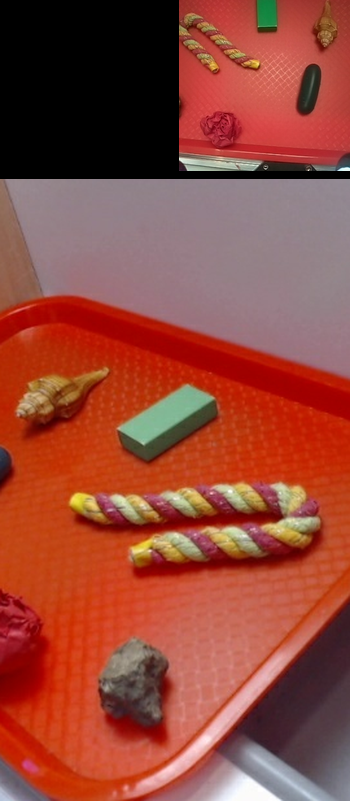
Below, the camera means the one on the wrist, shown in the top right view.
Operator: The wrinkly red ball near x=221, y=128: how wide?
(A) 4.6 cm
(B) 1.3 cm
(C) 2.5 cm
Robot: A
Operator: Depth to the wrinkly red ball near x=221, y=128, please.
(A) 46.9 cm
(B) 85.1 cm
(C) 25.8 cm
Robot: C
